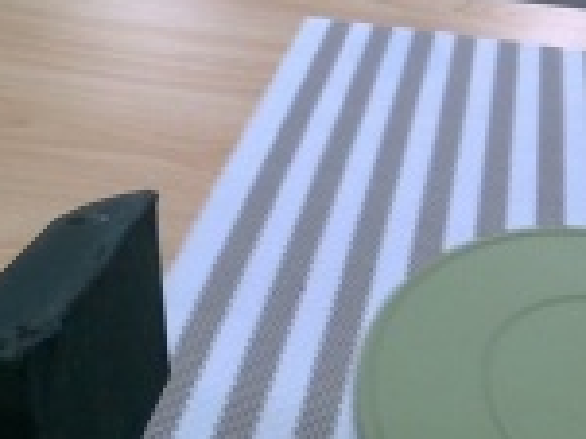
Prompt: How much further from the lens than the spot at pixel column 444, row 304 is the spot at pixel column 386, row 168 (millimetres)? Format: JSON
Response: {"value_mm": 68}

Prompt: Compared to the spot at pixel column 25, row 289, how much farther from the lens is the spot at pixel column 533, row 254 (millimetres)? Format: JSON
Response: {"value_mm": 222}

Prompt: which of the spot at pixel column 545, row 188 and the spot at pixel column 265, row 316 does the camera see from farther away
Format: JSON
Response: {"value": "spot at pixel column 545, row 188"}

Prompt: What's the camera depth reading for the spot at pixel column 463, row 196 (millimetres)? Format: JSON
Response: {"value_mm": 337}

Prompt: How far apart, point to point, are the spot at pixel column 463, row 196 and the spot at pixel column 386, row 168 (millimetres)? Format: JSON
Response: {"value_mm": 35}

